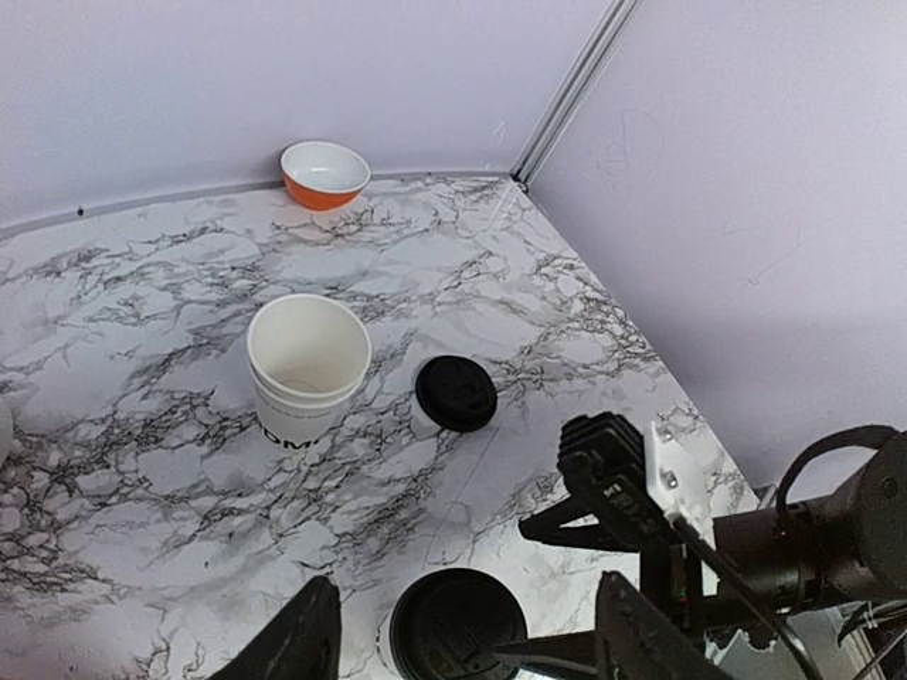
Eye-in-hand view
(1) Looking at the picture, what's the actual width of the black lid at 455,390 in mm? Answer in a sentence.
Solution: I'd estimate 87 millimeters.
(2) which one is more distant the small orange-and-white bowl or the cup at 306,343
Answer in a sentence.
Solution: That's the small orange-and-white bowl.
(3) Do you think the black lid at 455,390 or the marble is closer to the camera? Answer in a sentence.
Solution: Pretty sure it's the marble.
